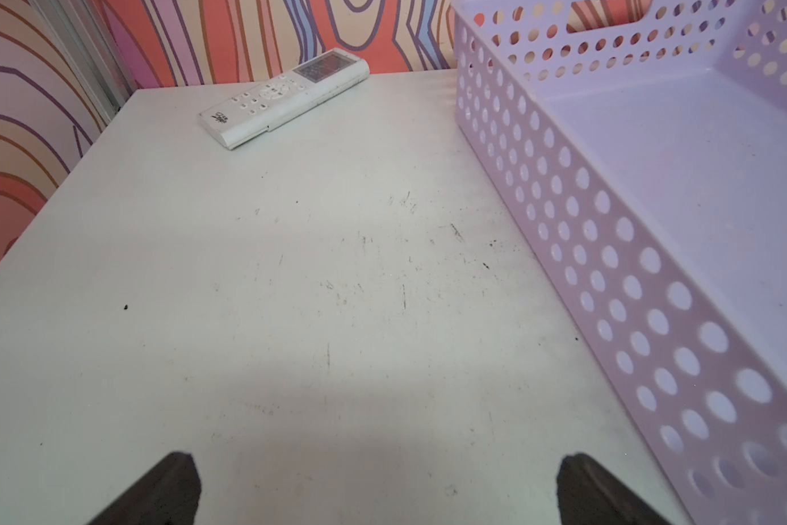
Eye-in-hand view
What side-to-side motion aligns the claw with the basket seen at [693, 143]?
A: 0.233 m to the left
B: 0.233 m to the right
=> B
How far in front of the end effector tip, along its axis, is the basket?
A: 0.221 m
B: 0.315 m
=> A
